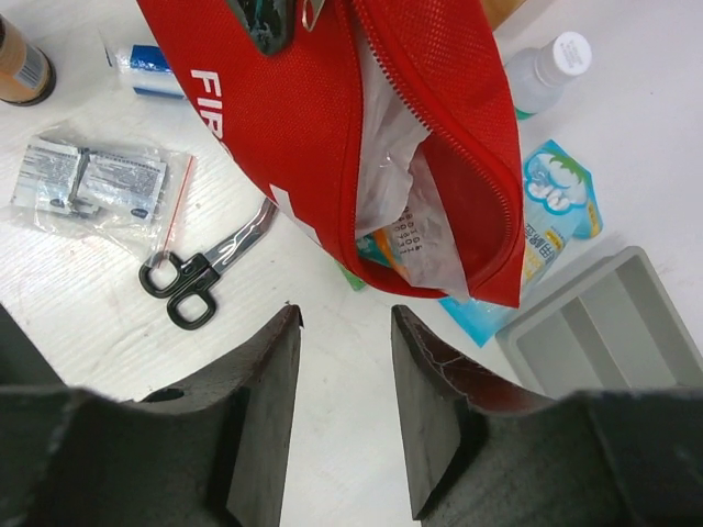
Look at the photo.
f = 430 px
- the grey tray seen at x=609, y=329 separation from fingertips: 13.0 inches
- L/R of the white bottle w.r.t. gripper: Right
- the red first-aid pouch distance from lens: 5.7 inches
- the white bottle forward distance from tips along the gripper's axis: 7.7 inches
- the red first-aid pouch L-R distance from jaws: 0.8 inches to the left
